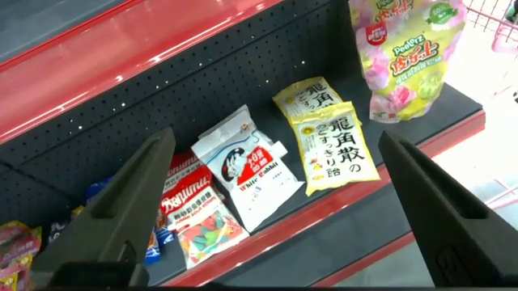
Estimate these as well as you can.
Operator: Do you know how wide the yellow bag at (x=335, y=154) is?
Robot: 12 centimetres
